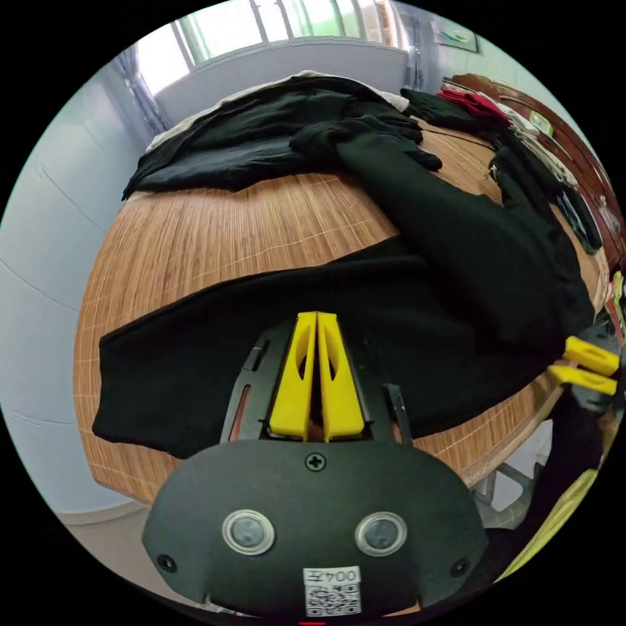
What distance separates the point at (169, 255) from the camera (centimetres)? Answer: 32.8 centimetres
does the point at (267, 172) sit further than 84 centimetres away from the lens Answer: nope
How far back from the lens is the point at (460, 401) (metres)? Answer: 0.167 metres
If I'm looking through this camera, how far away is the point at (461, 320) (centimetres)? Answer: 19.8 centimetres
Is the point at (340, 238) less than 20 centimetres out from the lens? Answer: nope
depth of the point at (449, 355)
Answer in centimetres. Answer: 18.9 centimetres
